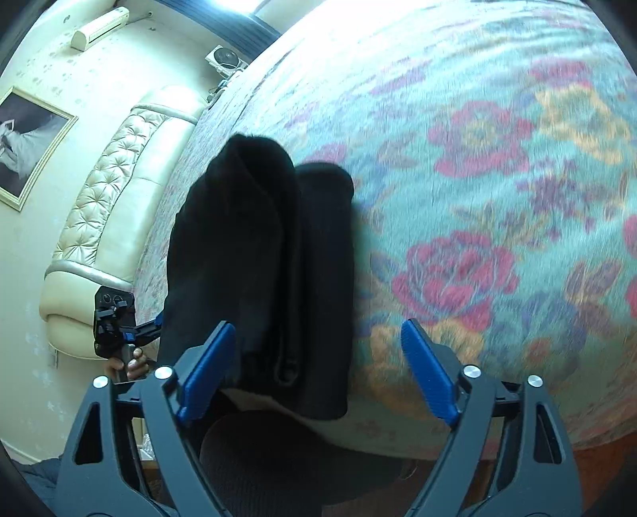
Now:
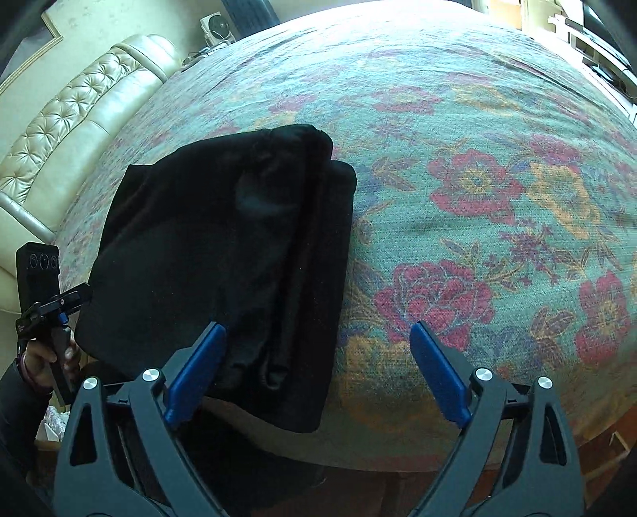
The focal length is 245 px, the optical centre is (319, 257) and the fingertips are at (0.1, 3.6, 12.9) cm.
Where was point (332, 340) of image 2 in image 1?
[350, 332]
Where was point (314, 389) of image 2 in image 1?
[338, 379]
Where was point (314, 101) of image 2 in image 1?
[319, 106]
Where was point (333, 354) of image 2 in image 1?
[351, 346]
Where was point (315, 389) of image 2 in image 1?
[339, 379]
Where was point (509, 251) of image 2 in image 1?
[527, 203]
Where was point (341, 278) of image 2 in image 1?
[349, 271]
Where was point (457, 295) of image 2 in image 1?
[474, 267]
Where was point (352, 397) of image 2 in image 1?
[382, 386]
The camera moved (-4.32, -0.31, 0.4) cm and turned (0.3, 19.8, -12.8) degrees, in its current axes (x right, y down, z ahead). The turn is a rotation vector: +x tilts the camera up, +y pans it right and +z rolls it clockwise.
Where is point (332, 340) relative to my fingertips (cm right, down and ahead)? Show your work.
Match in image 1: (350, 332)
Lens distortion: small
Without the rotation = (350, 332) rotated by (-0.3, -19.8, 12.8) degrees = (247, 331)
Shift in x = 247 - 332 = -85 px
Pixels from centre = 247 - 319 = -72 px
Depth = (focal length · move right - pixels from centre · move ahead) / shift = (245 · (-4.32) - (-72) · 0.4) / (-85) = (-1058.4 - (-28.8)) / (-85) = -1029.6 / (-85) = 12.1 cm
Right of the camera ≈ 0.7 cm
Down from the camera ≈ 4.3 cm
Offset = (right, down, depth) - fingertips = (0.7, 4.3, 12.1) - (0.1, 3.6, 12.9) = (0.6, 0.7, -0.8) cm
Would the fingertips close on that exact spot? yes
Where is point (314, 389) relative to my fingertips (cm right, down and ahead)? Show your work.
Match in image 1: (338, 379)
Lens distortion: large, but it mostly cancels out here
Without the rotation = (338, 379) rotated by (-0.3, -19.8, 12.8) degrees = (222, 379)
Shift in x = 222 - 314 = -92 px
Pixels from centre = 222 - 319 = -97 px
Depth = (focal length · move right - pixels from centre · move ahead) / shift = (245 · (-4.32) - (-97) · 0.4) / (-92) = (-1058.4 - (-38.8)) / (-92) = -1019.6 / (-92) = 11.1 cm
Right of the camera ≈ -0.2 cm
Down from the camera ≈ 6.7 cm
Offset = (right, down, depth) - fingertips = (-0.2, 6.7, 11.1) - (0.1, 3.6, 12.9) = (-0.3, 3.1, -1.8) cm
Would the fingertips close on that exact spot? no
